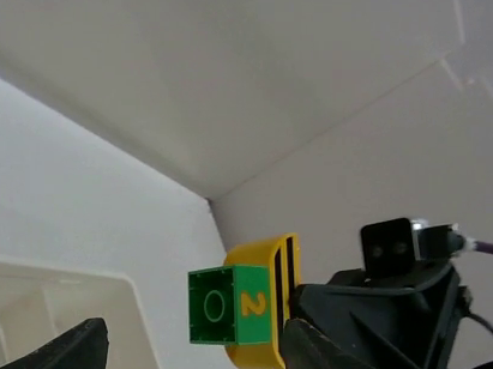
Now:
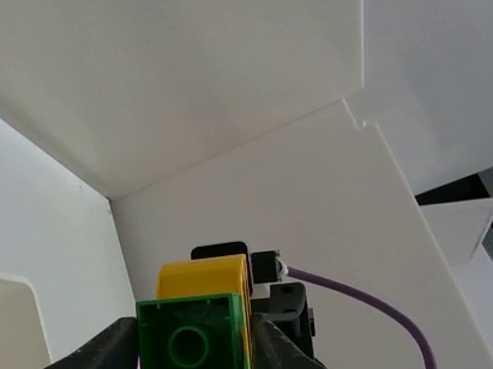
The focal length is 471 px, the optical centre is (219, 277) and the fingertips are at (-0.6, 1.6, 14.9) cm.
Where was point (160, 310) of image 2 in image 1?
[199, 278]
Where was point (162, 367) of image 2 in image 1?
[200, 320]
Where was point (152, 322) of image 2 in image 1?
[197, 287]
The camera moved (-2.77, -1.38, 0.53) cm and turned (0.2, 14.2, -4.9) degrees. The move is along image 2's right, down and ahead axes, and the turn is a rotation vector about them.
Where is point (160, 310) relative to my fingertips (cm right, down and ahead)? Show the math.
Same point in image 1: (199, 278)
Lens distortion: small
With the camera's turn undone = (199, 278) rotated by (-0.2, -14.2, 4.9) degrees = (78, 273)
Disparity in x = 78 - 160 = -82 px
Pixels from centre = 78 - 219 = -141 px
Depth = (focal length * move right - pixels from centre * move ahead) / disparity = (471 * (-2.77) - (-141) * 0.53) / (-82) = (-1304.67 - (-74.73)) / (-82) = -1229.94 / (-82) = 15.0 cm
Right of the camera = (x - centre x) * depth / focal length = (160 - 219) * 15.0 / 471 = -1.9 cm
Down from the camera = (y - centre y) * depth / focal length = (310 - 277) * 15.0 / 471 = 1.1 cm
Offset = (right, down, depth) - fingertips = (-1.9, 1.1, 15.0) - (-0.6, 1.6, 14.9) = (-1.3, -0.5, 0.1) cm
Between the fingers? yes
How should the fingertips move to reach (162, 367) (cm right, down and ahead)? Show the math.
Same point in image 1: (200, 320)
Lens distortion: small
With the camera's turn undone = (200, 320) rotated by (-0.2, -14.2, 4.9) degrees = (76, 317)
Disparity in x = 76 - 162 = -86 px
Pixels from centre = 76 - 219 = -143 px
Depth = (focal length * move right - pixels from centre * move ahead) / disparity = (471 * (-2.77) - (-143) * 0.53) / (-86) = (-1304.67 - (-75.79)) / (-86) = -1228.88 / (-86) = 14.3 cm
Right of the camera = (x - centre x) * depth / focal length = (162 - 219) * 14.3 / 471 = -1.7 cm
Down from the camera = (y - centre y) * depth / focal length = (367 - 277) * 14.3 / 471 = 2.7 cm
Offset = (right, down, depth) - fingertips = (-1.7, 2.7, 14.3) - (-0.6, 1.6, 14.9) = (-1.1, 1.1, -0.6) cm
Between the fingers? yes
